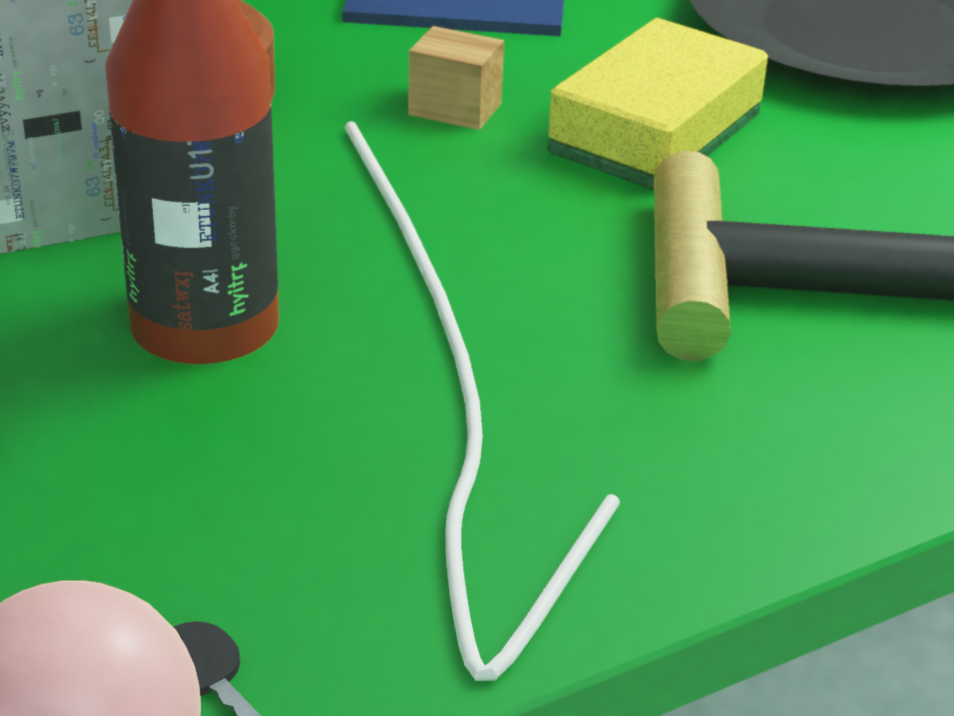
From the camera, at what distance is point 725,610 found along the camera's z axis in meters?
0.56

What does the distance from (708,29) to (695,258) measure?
25.6cm

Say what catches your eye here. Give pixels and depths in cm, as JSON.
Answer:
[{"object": "hammer", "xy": [767, 259], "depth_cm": 68.6}, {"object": "sponge", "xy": [656, 100], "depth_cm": 76.1}]

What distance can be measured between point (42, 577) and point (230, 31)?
0.19m

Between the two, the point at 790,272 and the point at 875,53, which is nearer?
the point at 790,272

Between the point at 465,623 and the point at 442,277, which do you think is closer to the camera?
the point at 465,623

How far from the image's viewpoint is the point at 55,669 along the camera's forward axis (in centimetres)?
44.0

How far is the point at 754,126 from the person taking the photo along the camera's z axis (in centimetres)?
81.1

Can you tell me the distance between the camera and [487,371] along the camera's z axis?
0.65 metres

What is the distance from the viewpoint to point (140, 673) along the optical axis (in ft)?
1.47

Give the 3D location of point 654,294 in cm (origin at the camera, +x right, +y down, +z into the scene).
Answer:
(6.9, -2.4, 69.7)

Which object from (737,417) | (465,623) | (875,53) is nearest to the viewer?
(465,623)

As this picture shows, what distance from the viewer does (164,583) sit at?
0.56m

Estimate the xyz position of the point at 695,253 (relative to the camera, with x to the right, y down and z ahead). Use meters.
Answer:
(0.081, -0.039, 0.673)

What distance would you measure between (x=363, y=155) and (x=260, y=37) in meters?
0.07

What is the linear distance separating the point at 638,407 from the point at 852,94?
0.27 meters

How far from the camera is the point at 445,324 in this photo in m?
0.67

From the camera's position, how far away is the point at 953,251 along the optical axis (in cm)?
68.5
